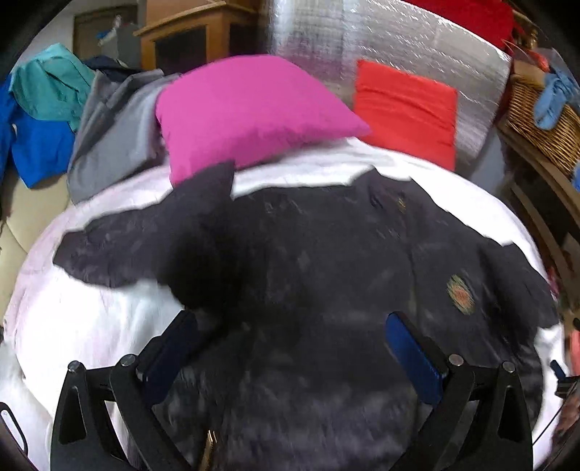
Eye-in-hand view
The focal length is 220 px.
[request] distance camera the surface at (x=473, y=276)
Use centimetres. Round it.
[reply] About 26 centimetres
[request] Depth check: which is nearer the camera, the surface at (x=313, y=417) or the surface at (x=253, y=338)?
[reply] The surface at (x=313, y=417)
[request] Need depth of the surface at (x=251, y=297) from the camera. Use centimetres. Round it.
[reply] About 23 centimetres
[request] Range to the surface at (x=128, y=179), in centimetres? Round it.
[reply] About 41 centimetres
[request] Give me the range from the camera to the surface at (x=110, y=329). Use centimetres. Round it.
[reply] About 20 centimetres
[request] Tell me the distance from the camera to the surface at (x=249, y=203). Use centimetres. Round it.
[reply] About 32 centimetres
